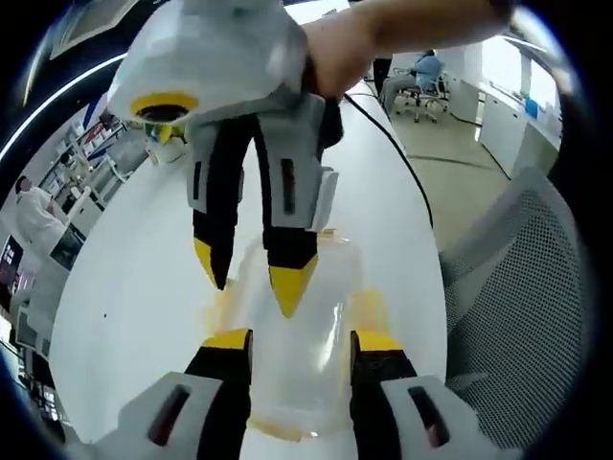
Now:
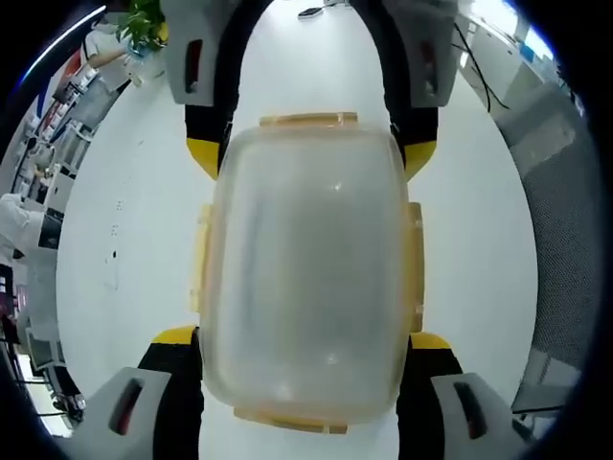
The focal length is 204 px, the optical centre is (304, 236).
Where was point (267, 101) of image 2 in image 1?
hidden
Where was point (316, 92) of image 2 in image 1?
[240, 238]
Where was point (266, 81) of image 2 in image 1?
hidden
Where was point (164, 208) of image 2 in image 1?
[136, 300]
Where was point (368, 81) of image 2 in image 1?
hidden
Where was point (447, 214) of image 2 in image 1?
[295, 375]
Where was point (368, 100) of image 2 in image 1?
hidden
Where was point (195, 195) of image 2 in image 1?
[152, 302]
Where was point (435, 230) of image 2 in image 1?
[277, 385]
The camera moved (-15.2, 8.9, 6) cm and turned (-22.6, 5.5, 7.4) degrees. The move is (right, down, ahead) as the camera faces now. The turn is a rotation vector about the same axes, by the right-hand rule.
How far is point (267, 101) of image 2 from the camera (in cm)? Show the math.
Match in image 1: hidden, so can't triangulate
Depth by eye ≈ 22.7 cm
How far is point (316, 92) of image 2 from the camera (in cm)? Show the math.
Match in image 1: (240, 238)
Lens distortion: too large to triangulate
Depth by eye ≈ 21.7 cm
